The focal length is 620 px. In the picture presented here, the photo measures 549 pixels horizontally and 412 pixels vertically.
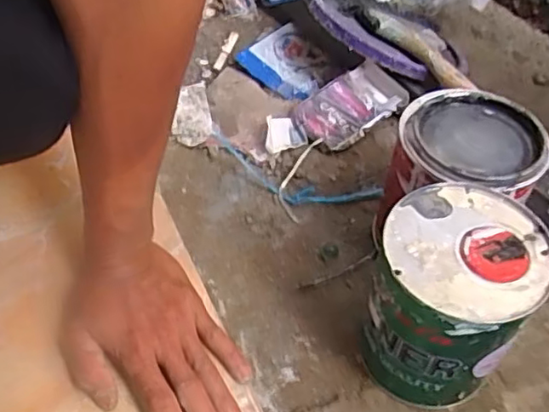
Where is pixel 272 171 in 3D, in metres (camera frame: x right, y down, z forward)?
(-0.002, -0.033, 0.594)

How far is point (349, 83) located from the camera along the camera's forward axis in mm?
635

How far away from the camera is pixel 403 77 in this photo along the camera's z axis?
2.019ft

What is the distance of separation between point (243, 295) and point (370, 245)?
0.398 ft

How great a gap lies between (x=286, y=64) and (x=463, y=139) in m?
0.28

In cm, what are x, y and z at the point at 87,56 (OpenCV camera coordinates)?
(-9.8, -7.8, 31.7)

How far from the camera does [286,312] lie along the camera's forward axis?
510 millimetres

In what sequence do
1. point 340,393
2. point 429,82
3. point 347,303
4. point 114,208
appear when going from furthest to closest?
point 429,82, point 347,303, point 340,393, point 114,208

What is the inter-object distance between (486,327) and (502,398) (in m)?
0.15

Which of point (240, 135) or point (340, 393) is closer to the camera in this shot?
point (340, 393)

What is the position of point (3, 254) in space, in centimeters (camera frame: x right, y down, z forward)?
(-22.7, 4.0, 50.3)

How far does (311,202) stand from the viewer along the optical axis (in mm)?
573

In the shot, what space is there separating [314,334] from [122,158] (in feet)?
0.72

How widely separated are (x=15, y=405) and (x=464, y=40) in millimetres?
628

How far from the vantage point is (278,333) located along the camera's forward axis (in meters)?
0.50

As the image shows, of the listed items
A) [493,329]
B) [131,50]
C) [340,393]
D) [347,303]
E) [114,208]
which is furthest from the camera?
[347,303]

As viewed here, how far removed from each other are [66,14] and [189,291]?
9.57 inches

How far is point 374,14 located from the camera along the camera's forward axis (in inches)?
25.80

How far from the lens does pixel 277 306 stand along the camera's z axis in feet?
1.68

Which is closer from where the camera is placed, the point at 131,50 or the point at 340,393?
the point at 131,50

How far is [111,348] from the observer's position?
1.449ft

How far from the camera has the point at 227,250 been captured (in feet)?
1.79

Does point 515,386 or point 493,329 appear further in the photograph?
point 515,386
